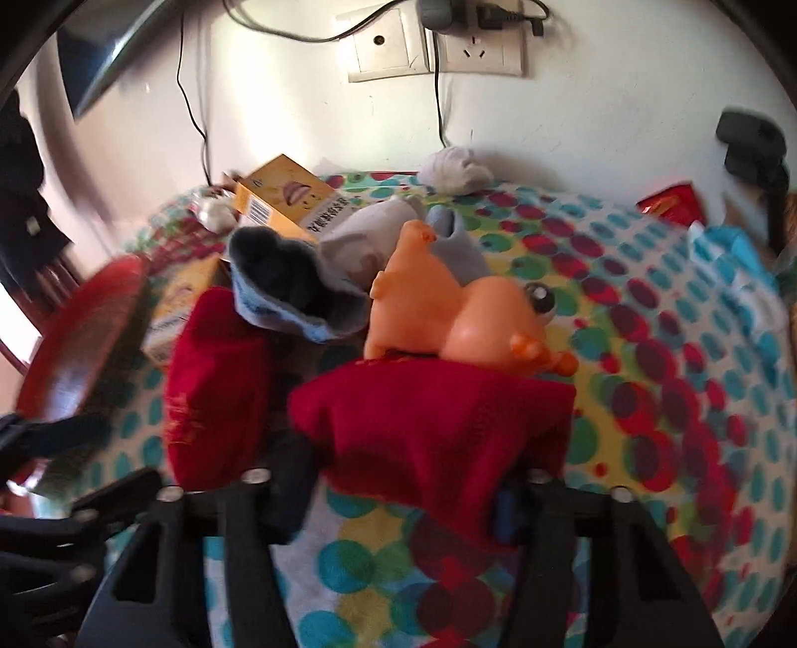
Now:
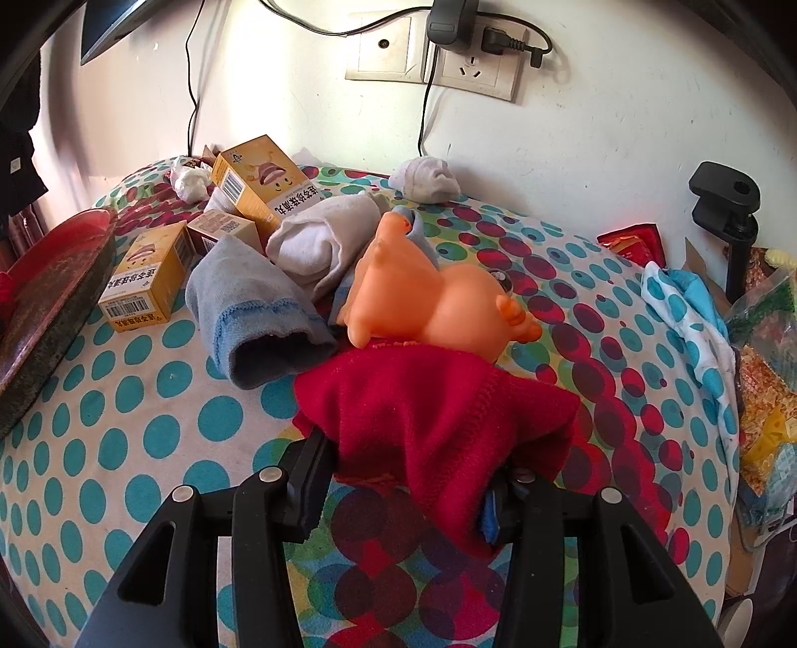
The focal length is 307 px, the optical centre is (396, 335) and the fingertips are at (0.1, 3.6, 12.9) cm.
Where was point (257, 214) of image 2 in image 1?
[291, 235]
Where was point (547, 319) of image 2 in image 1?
[603, 301]
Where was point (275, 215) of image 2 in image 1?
[310, 234]
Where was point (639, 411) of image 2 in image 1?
[703, 388]
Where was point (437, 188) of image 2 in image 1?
[468, 178]
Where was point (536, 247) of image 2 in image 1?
[579, 225]
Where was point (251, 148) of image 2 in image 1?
[270, 170]
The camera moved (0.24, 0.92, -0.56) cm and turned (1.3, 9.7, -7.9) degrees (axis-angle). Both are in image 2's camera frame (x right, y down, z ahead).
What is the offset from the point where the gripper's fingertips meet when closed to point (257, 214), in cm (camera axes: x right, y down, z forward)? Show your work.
In image 1: (291, 235)
Lens distortion: too large to triangulate
Depth ~ 18.9 cm
Right of the camera ~ -9.9 cm
Down from the camera ~ -8.6 cm
Offset = (right, down, depth) - fingertips = (-9.9, -8.6, 18.9) - (0.1, 3.6, 12.9) = (-10.0, -12.2, 6.0) cm
Is that point where the fingertips would close? no
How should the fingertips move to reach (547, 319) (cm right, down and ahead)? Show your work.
In image 1: (603, 301)
Lens distortion: large, but it has little effect on this depth
Corrected for the turn = (603, 301) rotated by (-1.3, -9.7, 7.9) degrees = (536, 334)
Disparity in y = 334 - 319 = 15 px
Pixels from centre = 334 - 335 = -1 px
Depth = (focal length * move down - pixels from centre * move ahead) / disparity = (307 * 0.92 - (-1) * (-0.56)) / 15 = (282.44 - 0.56) / 15 = 281.88 / 15 = 18.8 cm
Right of the camera ~ 10.2 cm
Down from the camera ~ -1.1 cm
Offset = (right, down, depth) - fingertips = (10.2, -1.1, 18.8) - (0.1, 3.6, 12.9) = (10.1, -4.7, 5.9) cm
Is that point where the fingertips would close? no
